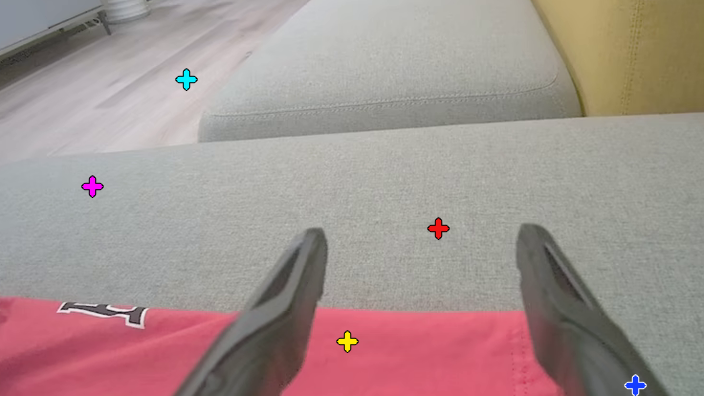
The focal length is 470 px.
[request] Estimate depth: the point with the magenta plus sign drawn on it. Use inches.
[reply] ~19.0 inches
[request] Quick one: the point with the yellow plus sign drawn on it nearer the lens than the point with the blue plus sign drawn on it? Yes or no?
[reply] no
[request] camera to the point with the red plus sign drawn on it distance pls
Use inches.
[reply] ~12.2 inches
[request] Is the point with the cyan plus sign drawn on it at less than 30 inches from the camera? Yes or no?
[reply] no
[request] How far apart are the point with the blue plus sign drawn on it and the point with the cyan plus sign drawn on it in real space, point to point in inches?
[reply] ~85.0 inches
